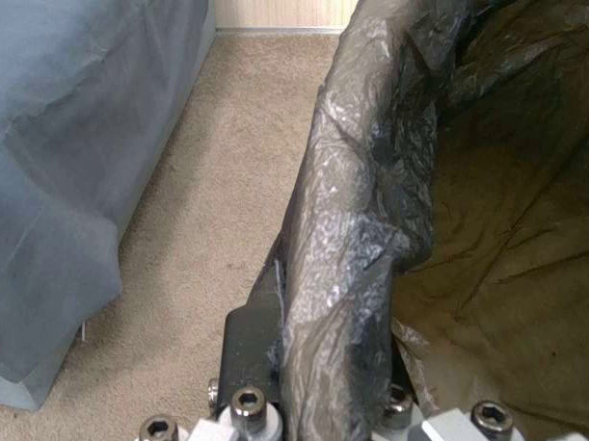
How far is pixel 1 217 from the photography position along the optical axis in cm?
34.6

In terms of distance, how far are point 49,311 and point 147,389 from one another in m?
0.163

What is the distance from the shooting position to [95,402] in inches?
20.39

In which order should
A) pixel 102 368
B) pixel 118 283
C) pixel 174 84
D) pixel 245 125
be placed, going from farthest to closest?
1. pixel 245 125
2. pixel 174 84
3. pixel 102 368
4. pixel 118 283

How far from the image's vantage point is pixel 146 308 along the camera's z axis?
0.602 meters

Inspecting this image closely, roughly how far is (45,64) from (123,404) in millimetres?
285

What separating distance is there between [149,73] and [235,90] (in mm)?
322

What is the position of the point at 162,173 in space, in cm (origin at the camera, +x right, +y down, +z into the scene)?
(-22.0, -5.8, 77.1)

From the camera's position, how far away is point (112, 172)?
0.501m

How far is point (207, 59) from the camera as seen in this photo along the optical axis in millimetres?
982

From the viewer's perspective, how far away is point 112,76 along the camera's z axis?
0.500m

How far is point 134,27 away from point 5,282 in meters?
0.286

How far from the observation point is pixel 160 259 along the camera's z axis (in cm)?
65.5

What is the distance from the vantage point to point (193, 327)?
581 millimetres

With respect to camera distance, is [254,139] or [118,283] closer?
[118,283]

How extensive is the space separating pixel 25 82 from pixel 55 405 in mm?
285

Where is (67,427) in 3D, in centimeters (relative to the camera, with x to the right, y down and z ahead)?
(-25.4, 17.4, 49.8)

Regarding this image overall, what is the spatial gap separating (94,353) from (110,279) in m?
0.169

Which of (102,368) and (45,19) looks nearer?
(45,19)

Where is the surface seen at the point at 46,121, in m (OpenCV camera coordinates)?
(-0.217, -0.065, 0.399)

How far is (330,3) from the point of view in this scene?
1.003 meters

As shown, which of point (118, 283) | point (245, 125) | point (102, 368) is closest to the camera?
point (118, 283)
